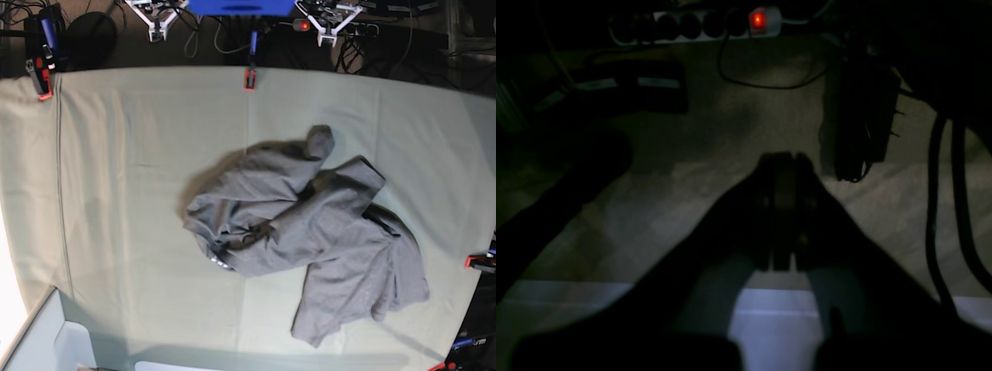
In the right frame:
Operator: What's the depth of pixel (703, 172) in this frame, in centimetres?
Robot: 82.5 centimetres
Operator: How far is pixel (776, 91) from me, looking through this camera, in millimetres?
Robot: 655 millimetres
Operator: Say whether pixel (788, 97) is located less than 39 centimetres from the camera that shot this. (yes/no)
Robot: no
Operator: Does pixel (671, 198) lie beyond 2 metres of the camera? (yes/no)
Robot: no
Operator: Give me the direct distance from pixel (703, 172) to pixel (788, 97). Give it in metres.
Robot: 0.324 metres
